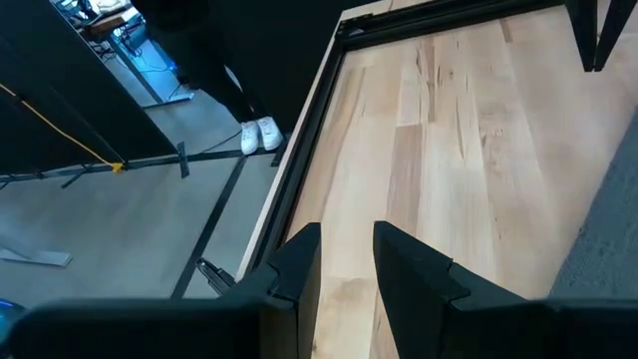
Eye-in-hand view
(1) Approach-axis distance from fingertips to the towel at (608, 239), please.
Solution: about 0.102 metres
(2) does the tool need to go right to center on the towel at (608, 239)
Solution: yep
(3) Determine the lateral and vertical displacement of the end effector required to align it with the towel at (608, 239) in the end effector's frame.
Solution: 0.192 metres right; 0.059 metres down
